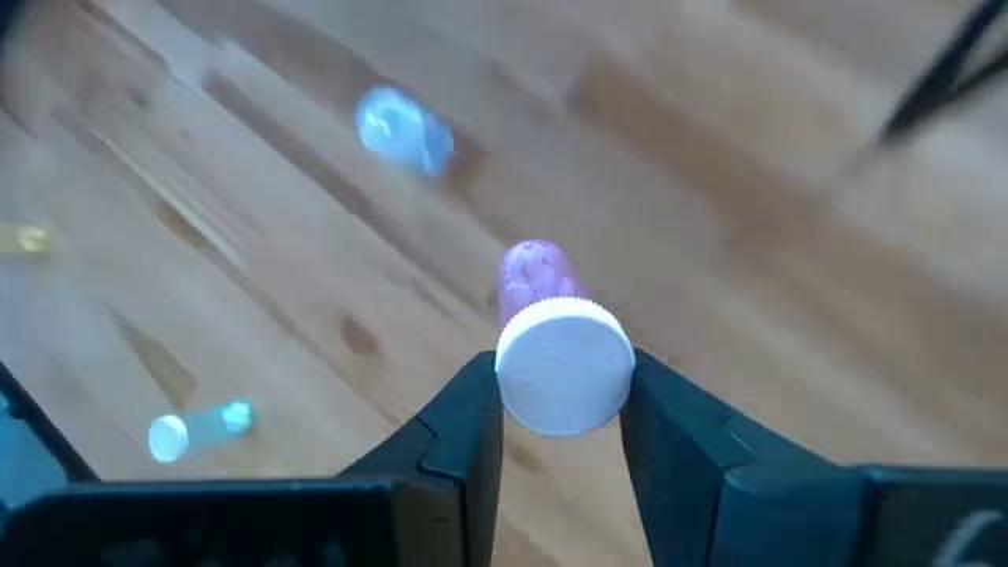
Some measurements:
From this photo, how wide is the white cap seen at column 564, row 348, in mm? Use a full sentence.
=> The estimated width of the white cap seen at column 564, row 348 is 26mm.
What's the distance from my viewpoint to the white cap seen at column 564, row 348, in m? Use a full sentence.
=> The camera is separated from the white cap seen at column 564, row 348 by 0.093m.
